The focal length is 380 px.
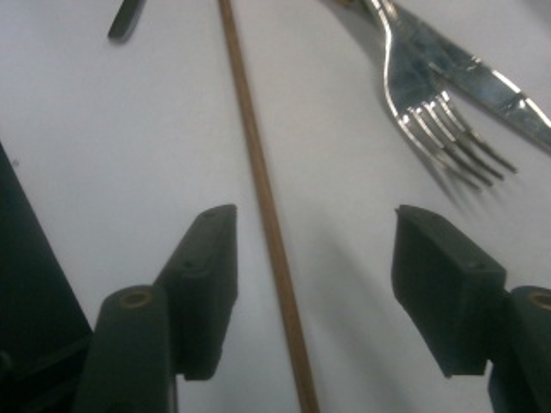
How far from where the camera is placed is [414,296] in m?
0.087

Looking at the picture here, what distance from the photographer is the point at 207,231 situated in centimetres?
8.8

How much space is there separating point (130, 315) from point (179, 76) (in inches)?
4.83

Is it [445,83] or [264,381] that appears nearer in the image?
[264,381]

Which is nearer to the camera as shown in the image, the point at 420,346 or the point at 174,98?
the point at 420,346

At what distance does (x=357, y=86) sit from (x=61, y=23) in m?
0.137

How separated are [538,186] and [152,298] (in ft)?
0.464

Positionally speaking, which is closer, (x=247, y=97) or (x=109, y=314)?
(x=109, y=314)

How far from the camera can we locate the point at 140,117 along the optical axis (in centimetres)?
15.7

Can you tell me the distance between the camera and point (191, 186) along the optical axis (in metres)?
0.148

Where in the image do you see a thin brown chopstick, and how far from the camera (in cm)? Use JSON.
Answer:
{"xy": [262, 197], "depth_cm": 14.4}

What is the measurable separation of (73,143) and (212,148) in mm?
59

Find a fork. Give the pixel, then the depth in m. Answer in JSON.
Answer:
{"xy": [420, 102], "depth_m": 0.148}

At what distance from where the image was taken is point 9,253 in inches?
5.86

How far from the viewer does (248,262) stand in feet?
0.458

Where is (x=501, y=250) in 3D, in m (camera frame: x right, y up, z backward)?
(0.082, -0.016, -0.133)

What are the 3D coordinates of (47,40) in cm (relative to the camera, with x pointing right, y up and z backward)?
(-10.3, 7.5, -17.0)

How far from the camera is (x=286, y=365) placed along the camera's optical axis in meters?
0.130

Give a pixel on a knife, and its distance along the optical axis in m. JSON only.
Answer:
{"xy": [489, 90], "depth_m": 0.146}

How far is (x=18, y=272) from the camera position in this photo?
0.482ft
